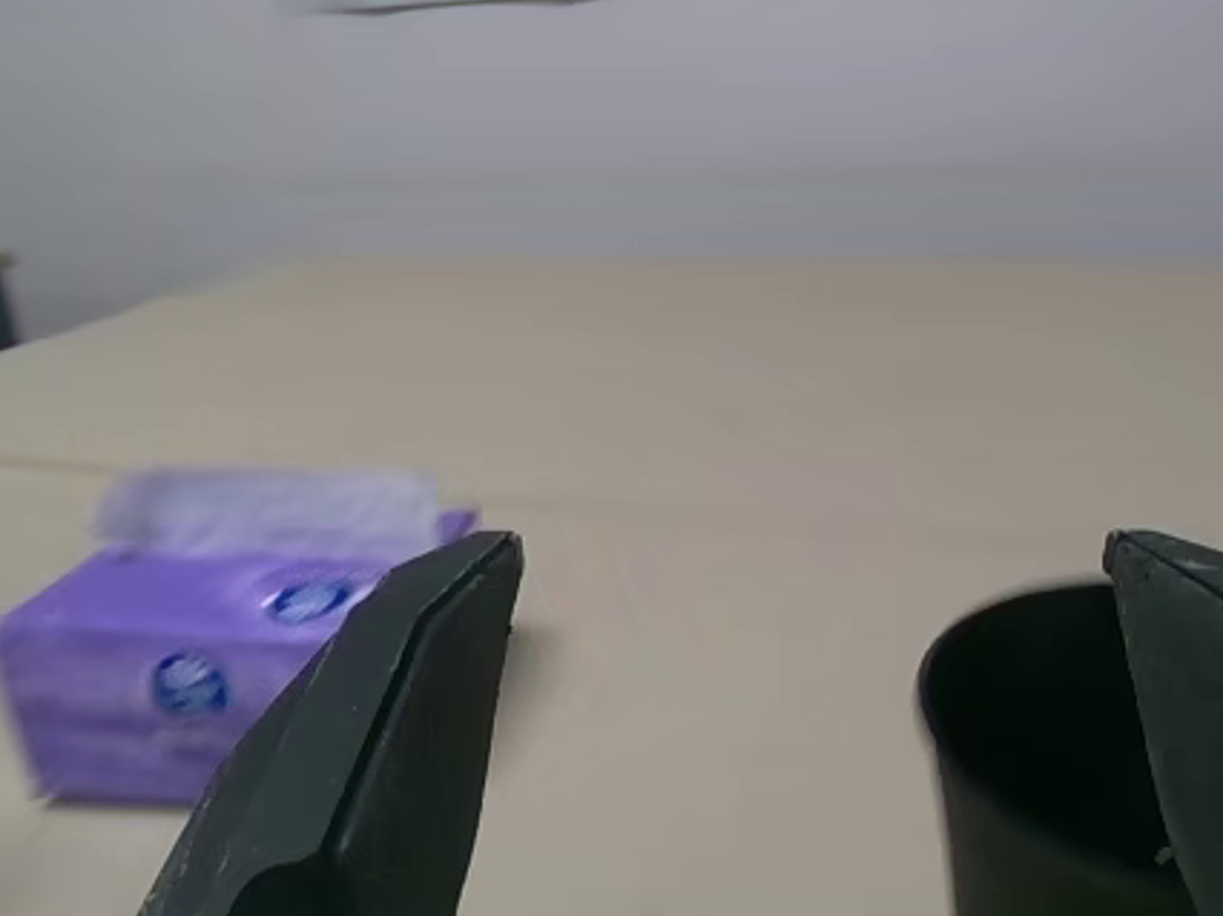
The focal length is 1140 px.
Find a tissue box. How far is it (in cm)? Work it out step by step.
Location: (147, 661)
Opposite edges: (180, 803), (191, 557)
Size in pixels = sqrt((191 - 180)^2 + (803 - 557)^2) = 246 px
Actual size ≈ 7.4 cm
Distance = focal length * actual size / size in pixels = 1140 * 7.4 / 246 = 34.3 cm
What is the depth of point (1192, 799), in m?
0.103
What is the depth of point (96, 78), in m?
1.581
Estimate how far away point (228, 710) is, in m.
0.324
